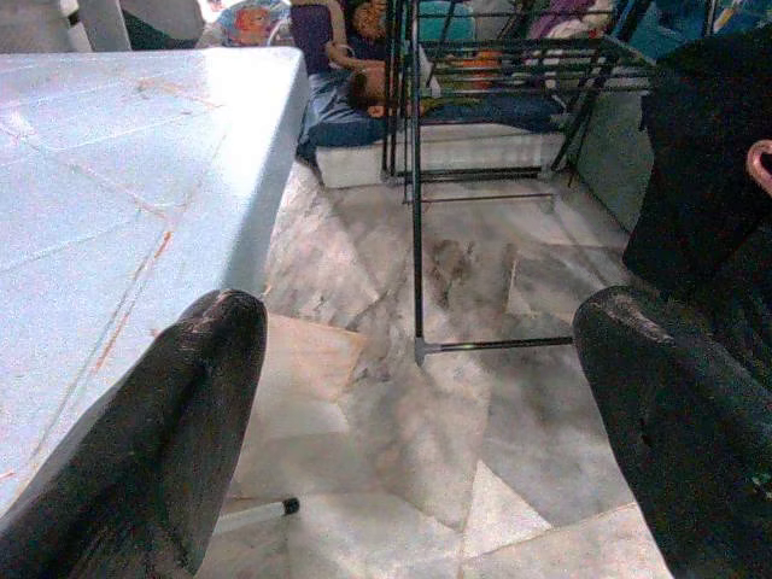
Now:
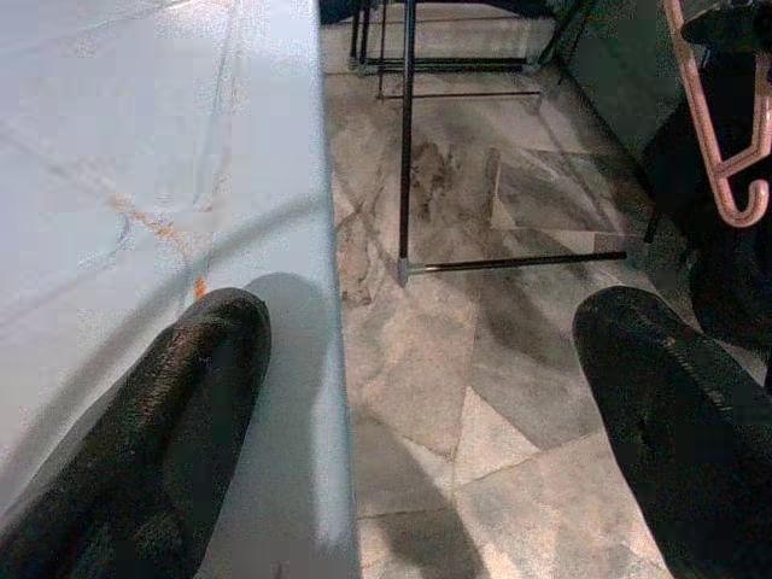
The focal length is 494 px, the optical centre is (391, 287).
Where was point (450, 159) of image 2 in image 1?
[469, 254]
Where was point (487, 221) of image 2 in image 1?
[503, 307]
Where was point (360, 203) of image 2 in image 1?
[384, 291]
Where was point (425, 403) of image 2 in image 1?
[436, 475]
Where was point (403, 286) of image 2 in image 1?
[420, 365]
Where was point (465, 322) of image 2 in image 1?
[479, 399]
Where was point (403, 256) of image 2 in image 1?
[419, 336]
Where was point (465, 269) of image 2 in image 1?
[479, 348]
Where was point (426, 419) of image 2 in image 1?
[436, 490]
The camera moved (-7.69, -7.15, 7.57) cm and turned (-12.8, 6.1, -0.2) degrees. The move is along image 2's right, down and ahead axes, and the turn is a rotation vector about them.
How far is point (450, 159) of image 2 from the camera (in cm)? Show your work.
Same point in image 1: (469, 254)
Lens distortion: small
With the camera's turn undone = (469, 254) rotated by (12.8, -6.1, 0.2) degrees = (418, 141)
Parallax in x = 418 − 450 = -32 px
Pixels from centre = 418 − 391 = 27 px
Depth = (focal length × move right − pixels from centre × move ahead) / parallax = (494 × (-7.69) − 27 × 7.57) / (-32) = (-3798.86 − 204.39) / (-32) = -4003.25 / (-32) = 125.1 cm
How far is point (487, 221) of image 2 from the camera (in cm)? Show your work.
Same point in image 1: (503, 307)
Lens distortion: small
With the camera's turn undone = (503, 307) rotated by (12.8, -6.1, 0.2) degrees = (450, 196)
Parallax in x = 450 − 487 = -37 px
Pixels from centre = 450 − 391 = 59 px
Depth = (focal length × move right − pixels from centre × move ahead) / parallax = (494 × (-7.69) − 59 × 7.57) / (-37) = (-3798.86 − 446.63) / (-37) = -4245.49 / (-37) = 114.7 cm
